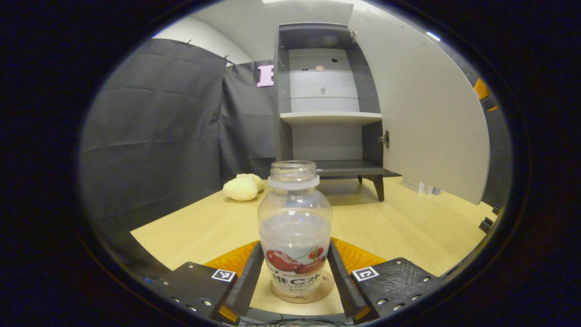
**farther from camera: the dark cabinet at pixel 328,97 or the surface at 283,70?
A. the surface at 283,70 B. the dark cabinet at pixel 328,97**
B

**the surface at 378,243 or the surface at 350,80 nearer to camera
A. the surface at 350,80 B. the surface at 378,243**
B

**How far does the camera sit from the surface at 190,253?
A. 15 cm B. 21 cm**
B

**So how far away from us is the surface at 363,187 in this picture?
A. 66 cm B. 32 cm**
A

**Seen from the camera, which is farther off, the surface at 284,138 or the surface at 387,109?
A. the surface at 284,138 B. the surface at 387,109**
A

